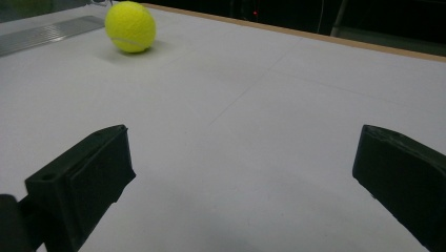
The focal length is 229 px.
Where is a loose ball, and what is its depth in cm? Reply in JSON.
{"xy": [131, 26], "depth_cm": 29.1}
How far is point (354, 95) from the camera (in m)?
0.252
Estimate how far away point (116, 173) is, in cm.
7.9
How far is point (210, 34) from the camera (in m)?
0.398
